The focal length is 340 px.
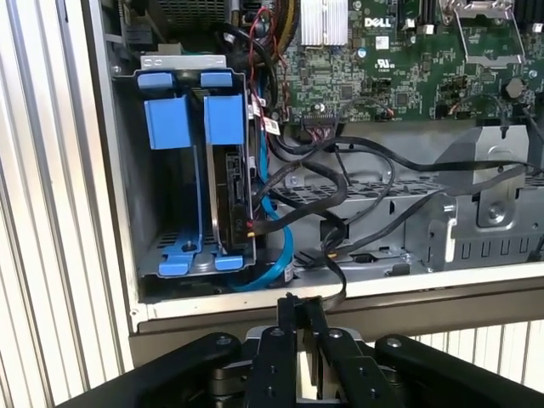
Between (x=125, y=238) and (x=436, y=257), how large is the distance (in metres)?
0.20

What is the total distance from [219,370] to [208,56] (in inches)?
5.97

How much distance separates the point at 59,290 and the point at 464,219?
307mm

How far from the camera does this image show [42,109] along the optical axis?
306 mm

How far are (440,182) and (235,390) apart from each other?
289 millimetres

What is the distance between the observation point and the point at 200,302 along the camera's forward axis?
19.0 centimetres

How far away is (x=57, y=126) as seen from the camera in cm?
31.0

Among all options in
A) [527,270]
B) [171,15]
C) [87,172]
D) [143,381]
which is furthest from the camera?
[87,172]

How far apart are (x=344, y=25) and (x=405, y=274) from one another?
0.769ft

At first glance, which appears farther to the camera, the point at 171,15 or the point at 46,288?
the point at 171,15

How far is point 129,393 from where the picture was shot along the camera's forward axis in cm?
7.8

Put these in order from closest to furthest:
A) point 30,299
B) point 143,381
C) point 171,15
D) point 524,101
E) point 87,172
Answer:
1. point 143,381
2. point 30,299
3. point 171,15
4. point 87,172
5. point 524,101

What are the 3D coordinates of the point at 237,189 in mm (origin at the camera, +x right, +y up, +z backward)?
(-20, 11, -200)

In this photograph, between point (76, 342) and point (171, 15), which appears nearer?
point (76, 342)

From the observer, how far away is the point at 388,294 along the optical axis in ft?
0.69

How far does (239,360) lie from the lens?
99 mm

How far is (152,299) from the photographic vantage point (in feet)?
0.62

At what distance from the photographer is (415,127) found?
363 millimetres

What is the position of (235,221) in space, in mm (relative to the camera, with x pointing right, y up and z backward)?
(-21, -8, -197)

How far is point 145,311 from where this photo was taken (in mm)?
187

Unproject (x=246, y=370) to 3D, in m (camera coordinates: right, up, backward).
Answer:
(-0.007, -0.047, -0.098)

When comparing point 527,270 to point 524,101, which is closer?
point 527,270

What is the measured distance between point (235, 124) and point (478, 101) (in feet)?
0.98
